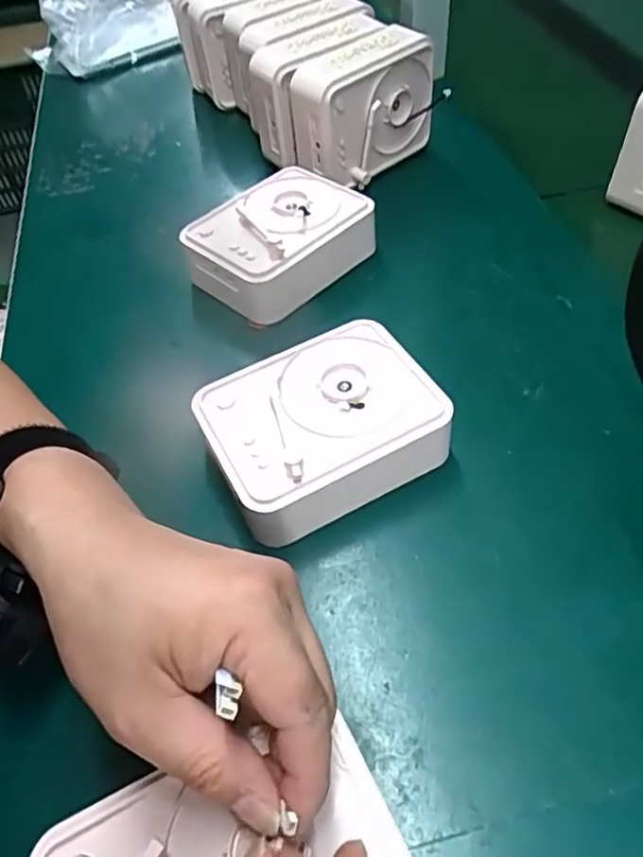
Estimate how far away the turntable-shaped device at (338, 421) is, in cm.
36.1
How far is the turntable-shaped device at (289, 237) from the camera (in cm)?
48.1
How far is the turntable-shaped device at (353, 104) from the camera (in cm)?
54.7
